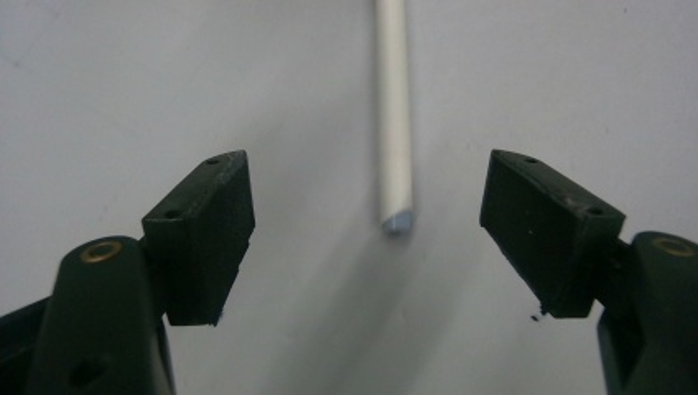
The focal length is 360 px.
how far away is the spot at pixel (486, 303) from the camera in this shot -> 0.138 m
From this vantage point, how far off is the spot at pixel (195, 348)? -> 0.142 m
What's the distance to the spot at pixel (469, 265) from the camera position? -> 0.141 m
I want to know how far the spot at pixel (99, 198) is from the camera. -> 0.155 m
